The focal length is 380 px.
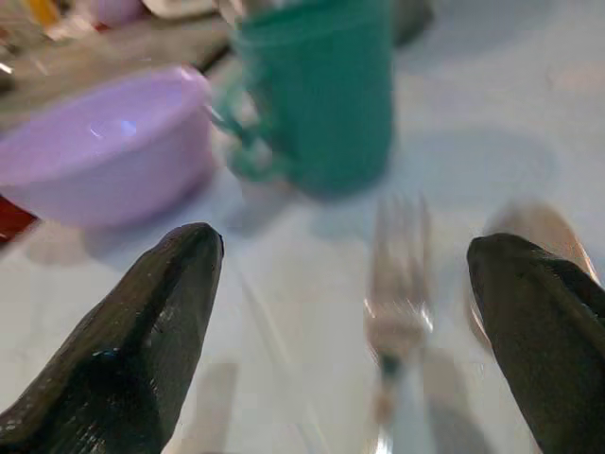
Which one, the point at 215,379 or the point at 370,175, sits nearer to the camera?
the point at 215,379

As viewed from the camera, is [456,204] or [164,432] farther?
[456,204]

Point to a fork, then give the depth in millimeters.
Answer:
(398, 288), 169 millimeters

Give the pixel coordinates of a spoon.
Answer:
(530, 237)

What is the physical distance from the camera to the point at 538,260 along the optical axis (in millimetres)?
77

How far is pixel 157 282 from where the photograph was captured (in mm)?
69

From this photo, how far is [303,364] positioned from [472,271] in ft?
0.265

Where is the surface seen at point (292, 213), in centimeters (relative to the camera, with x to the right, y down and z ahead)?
(-0.6, -0.5, 22.8)

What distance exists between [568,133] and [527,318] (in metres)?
0.201

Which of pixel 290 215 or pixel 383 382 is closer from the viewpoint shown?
pixel 383 382

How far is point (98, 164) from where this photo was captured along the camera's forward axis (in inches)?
7.53

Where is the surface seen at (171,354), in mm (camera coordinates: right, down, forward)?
(-24, 24, 70)

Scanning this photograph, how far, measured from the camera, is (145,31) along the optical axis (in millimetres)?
825

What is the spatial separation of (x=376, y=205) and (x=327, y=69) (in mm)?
79

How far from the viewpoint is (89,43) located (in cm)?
87.0

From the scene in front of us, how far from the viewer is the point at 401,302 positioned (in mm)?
163

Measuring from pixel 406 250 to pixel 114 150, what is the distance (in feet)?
0.496

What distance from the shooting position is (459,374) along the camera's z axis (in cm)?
13.5

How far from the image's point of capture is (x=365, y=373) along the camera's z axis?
0.472 ft
